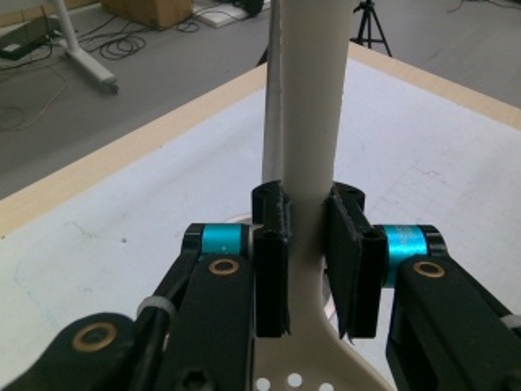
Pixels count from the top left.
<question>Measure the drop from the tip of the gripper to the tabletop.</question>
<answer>The tips are 222 millimetres up.</answer>
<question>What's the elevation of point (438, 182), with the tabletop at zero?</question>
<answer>Its height is 0 millimetres.</answer>
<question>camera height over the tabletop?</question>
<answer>The camera is at 310 millimetres.</answer>
